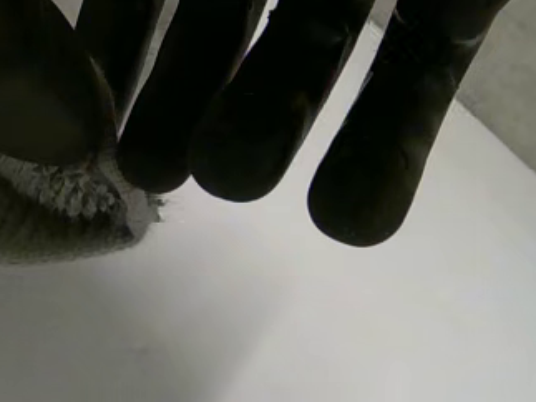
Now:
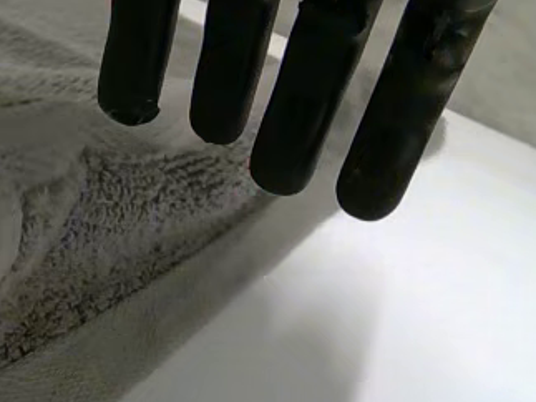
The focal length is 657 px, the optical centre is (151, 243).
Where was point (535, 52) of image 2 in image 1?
out of view
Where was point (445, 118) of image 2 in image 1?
[445, 105]
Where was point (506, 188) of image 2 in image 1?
[457, 174]
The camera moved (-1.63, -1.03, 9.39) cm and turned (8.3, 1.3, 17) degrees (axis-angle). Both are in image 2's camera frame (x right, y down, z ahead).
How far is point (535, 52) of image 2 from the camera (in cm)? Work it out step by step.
Match in image 1: out of view, so can't triangulate
Depth ≈ 52.8 cm
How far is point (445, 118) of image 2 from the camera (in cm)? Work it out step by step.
Match in image 1: (445, 105)
Lens distortion: small
Without the rotation = (445, 105) rotated by (-8.3, -1.3, -17) degrees = (382, 127)
Disparity in x = 382 - 445 = -63 px
Pixels from centre = 382 - 151 = 231 px
Depth = (focal length · move right - pixels from centre · move ahead) / disparity = (657 · (-1.63) - 231 · 9.39) / (-63) = (-1070.91 - 2169.09) / (-63) = -3240 / (-63) = 51.4 cm
